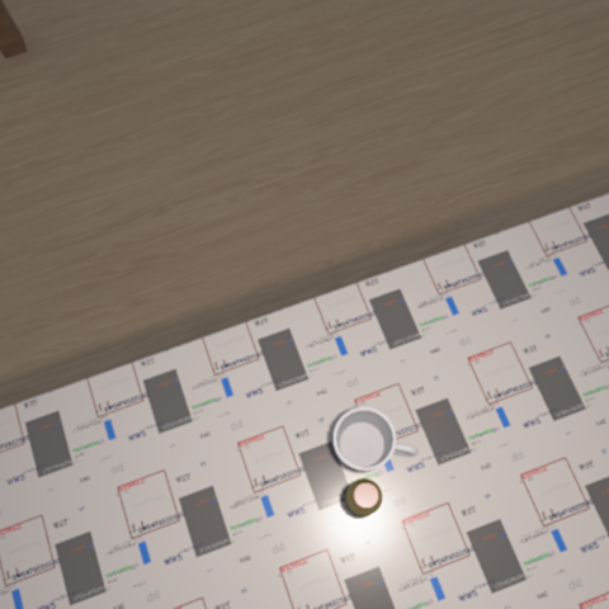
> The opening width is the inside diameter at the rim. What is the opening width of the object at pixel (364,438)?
7.6 cm
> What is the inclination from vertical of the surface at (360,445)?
90 degrees
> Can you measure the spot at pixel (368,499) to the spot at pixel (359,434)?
14.2 cm
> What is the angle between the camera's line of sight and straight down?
18 degrees
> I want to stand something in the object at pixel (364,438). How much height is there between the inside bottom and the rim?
6.4 cm
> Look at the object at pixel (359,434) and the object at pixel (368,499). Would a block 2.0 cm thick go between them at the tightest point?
no
